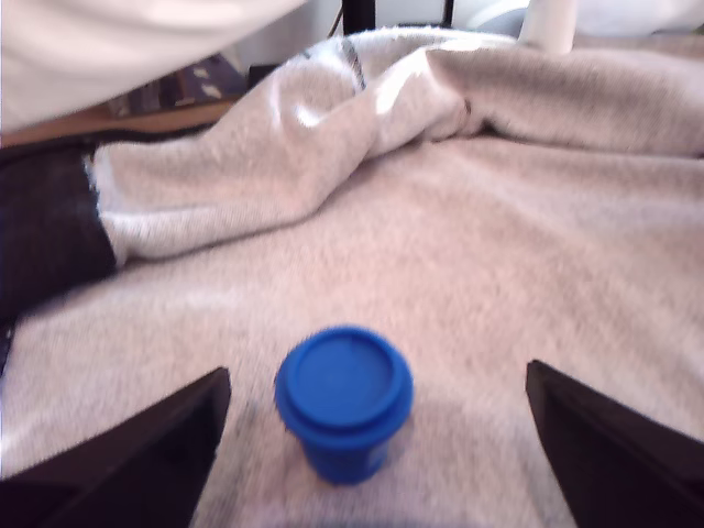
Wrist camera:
Q: Is the blue coffee capsule at column 343, row 399 less than 3 inches from the camera? Format: JSON
A: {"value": false}
Q: Say the depth of pixel column 241, row 417. [inches] Format: JSON
A: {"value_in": 6.6}
Q: Camera-to-pixel column 54, row 341 range in inches? Format: JSON
A: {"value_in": 7.8}
Q: For this image, determine the depth of pixel column 487, row 289. [inches] Format: JSON
A: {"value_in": 8.4}
Q: Which of pixel column 552, row 33 and pixel column 472, row 400 is the camera farther from? Format: JSON
A: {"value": "pixel column 552, row 33"}
Q: Pixel column 59, row 257 is it farther from camera than pixel column 460, row 70? Format: JSON
A: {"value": false}
